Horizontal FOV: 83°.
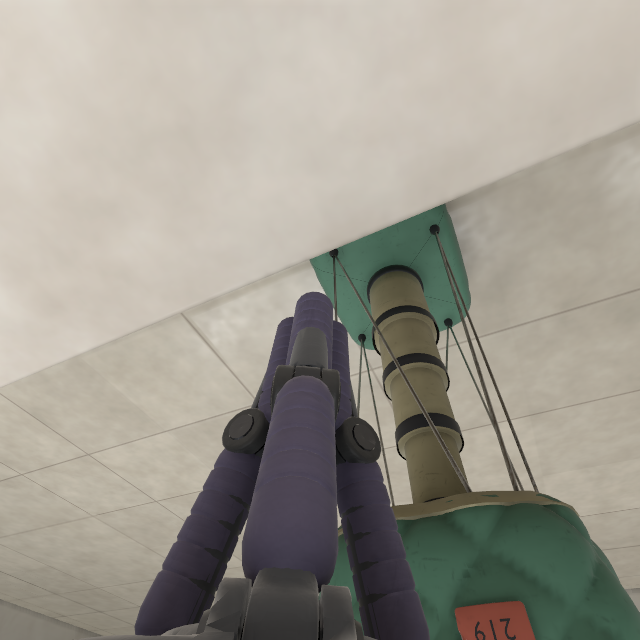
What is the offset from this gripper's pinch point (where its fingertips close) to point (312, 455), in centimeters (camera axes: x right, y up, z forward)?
(0.2, -1.6, -7.2)

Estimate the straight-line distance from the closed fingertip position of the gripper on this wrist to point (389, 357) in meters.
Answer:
0.731

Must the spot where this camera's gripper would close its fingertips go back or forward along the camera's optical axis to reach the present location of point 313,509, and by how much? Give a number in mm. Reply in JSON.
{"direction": "back", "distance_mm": 82}

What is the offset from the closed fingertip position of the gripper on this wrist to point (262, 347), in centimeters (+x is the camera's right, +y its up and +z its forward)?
(-24.9, -11.4, 145.9)

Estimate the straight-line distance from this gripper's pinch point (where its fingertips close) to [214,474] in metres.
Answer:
0.056

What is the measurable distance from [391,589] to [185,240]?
0.273 m

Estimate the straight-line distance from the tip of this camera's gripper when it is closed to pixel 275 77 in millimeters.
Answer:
180

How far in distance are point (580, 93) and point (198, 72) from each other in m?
0.232

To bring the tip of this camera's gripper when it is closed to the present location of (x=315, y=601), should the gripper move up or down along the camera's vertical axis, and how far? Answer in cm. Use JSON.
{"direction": "down", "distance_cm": 2.5}

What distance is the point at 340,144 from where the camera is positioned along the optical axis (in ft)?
0.794

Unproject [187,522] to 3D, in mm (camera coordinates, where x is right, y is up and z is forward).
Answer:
(-32, -48, 86)

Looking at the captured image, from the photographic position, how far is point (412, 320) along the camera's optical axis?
90.1 cm

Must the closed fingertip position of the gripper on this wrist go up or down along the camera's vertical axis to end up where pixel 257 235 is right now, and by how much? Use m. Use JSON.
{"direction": "up", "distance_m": 0.073}

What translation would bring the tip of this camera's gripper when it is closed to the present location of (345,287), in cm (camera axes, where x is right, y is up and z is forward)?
(8.4, 11.1, 102.2)

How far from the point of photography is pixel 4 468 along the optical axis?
2.306 m

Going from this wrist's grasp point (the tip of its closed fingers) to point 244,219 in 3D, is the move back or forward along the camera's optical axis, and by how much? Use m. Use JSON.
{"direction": "forward", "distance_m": 0.144}

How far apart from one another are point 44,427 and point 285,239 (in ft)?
7.848

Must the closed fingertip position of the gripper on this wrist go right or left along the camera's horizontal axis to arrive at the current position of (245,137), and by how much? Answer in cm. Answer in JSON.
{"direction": "left", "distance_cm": 4.7}

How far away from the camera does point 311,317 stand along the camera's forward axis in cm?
11.8

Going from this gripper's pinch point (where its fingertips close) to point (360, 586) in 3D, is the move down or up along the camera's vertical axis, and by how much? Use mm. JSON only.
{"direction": "down", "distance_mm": 53}
